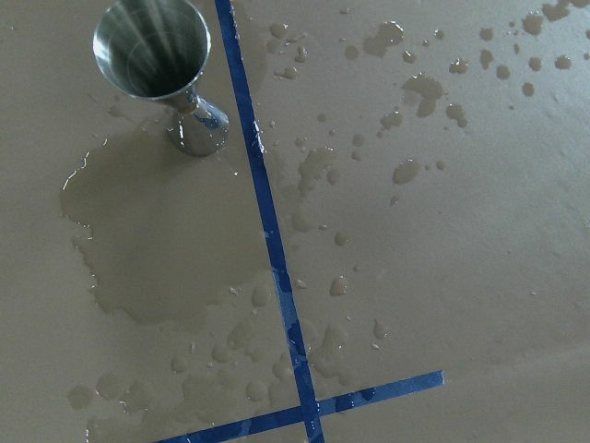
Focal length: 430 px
(1) Where along the depth axis is the spot at (471, 249), counting from the camera?
A) 0.162 m
B) 0.088 m
C) 0.553 m
D) 0.300 m
Solution: D
(2) Give the depth of the spot at (192, 367) relative to the camera.
A) 0.283 m
B) 0.105 m
C) 0.172 m
D) 0.464 m
Solution: A
(3) Along the viewing direction, how far away is the spot at (266, 227)?
A) 0.292 m
B) 0.136 m
C) 0.628 m
Solution: A
(4) Find the real distance, not the image one, between the spot at (297, 302) and the spot at (500, 184).
A) 0.166 m
B) 0.332 m
C) 0.469 m
D) 0.235 m
Solution: A
(5) Find the distance between the spot at (548, 293) and the camera.
A) 0.561 m
B) 0.301 m
Solution: B
(6) Please tell me the depth of the spot at (500, 184) as seen from the camera.
A) 0.152 m
B) 0.305 m
Solution: B
(7) Give the depth of the spot at (189, 329) relative to the camera.
A) 0.622 m
B) 0.420 m
C) 0.192 m
D) 0.284 m
Solution: D
(8) What depth does the camera see the spot at (297, 302) at?
A) 0.184 m
B) 0.117 m
C) 0.290 m
Solution: C
